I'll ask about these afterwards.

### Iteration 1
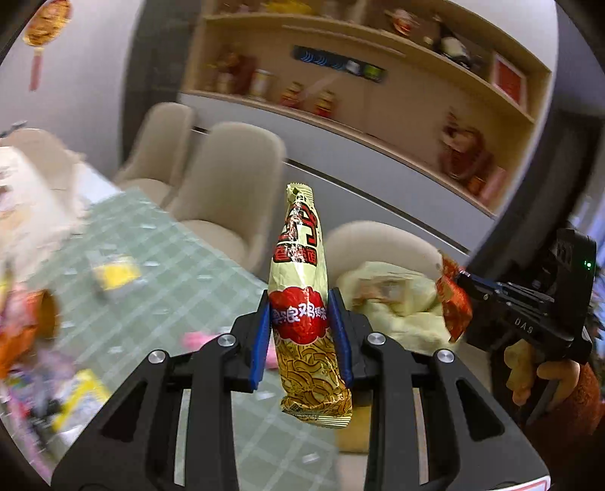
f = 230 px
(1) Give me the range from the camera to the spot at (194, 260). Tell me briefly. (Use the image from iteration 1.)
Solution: Its depth is about 15.4 inches.

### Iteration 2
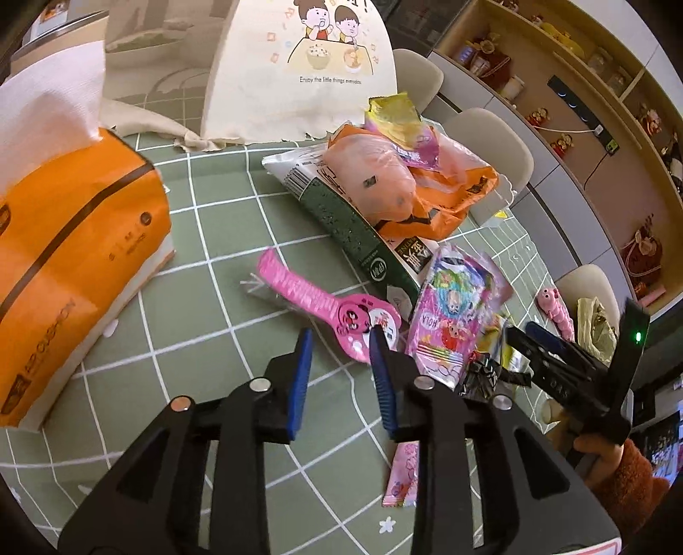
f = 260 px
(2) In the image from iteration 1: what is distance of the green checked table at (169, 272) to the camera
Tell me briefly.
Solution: The depth is 13.9 inches.

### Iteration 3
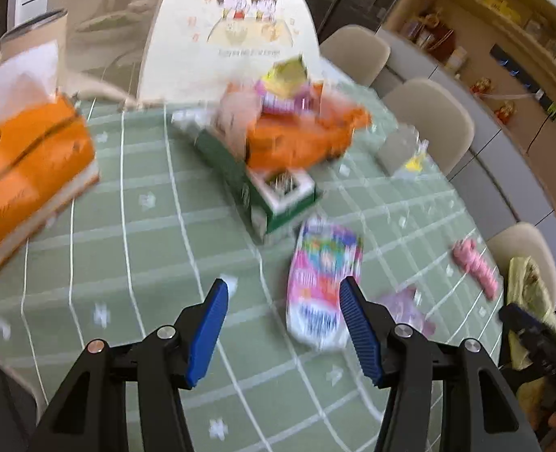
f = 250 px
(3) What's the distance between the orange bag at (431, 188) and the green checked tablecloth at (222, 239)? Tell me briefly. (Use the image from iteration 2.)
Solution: Roughly 6.1 inches.
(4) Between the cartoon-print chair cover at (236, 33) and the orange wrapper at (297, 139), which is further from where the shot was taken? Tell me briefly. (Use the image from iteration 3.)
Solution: The cartoon-print chair cover is more distant.
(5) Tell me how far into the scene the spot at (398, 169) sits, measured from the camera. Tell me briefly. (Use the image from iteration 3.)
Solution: 13.3 inches.
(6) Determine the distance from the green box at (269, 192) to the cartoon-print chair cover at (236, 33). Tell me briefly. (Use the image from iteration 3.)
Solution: About 10.6 inches, straight-line.
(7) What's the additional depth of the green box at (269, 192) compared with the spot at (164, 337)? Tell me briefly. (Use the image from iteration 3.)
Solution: The gap is 5.4 inches.
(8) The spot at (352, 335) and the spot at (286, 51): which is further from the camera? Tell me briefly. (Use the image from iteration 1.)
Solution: The spot at (286, 51), I'd say.
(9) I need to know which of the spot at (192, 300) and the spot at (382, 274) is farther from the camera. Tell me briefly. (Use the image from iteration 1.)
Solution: The spot at (382, 274) is deeper.
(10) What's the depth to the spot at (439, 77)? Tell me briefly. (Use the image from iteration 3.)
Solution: Close to 32.6 inches.
